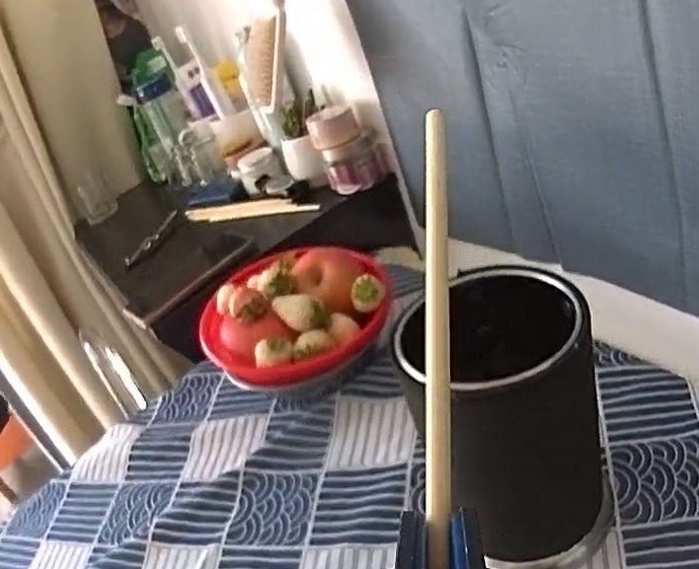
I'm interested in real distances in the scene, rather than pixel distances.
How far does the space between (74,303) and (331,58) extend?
716mm

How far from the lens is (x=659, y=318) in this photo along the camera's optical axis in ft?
1.65

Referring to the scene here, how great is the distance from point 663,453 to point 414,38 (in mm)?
455

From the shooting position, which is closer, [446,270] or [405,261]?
[446,270]

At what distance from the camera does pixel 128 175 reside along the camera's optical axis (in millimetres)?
1201

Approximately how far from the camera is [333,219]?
749 millimetres

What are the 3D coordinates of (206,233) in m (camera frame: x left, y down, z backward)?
(0.192, -0.071, -0.824)

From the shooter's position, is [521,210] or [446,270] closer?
[446,270]

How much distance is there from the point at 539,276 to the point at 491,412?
0.314 ft

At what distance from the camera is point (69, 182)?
1116 mm

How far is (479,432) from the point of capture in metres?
0.29

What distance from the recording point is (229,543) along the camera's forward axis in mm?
451

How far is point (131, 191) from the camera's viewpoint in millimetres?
1191

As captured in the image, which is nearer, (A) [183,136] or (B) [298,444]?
(B) [298,444]

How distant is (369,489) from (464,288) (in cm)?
18.6

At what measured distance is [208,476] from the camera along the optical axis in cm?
52.6

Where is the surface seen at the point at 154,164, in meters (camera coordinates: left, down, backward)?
(0.374, -0.235, -1.145)

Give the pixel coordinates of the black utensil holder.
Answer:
(508, 413)
